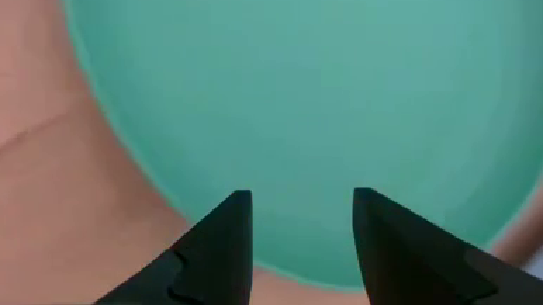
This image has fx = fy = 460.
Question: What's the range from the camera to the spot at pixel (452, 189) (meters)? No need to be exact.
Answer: 0.23 m

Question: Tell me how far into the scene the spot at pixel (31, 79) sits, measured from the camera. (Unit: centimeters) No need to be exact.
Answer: 15 cm

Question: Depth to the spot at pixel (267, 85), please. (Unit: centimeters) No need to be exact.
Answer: 19 cm

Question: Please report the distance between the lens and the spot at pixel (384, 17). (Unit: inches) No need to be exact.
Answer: 9 in

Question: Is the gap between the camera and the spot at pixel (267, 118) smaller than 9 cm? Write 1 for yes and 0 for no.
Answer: 0

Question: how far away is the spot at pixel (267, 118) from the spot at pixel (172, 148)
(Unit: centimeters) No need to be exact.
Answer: 4 cm

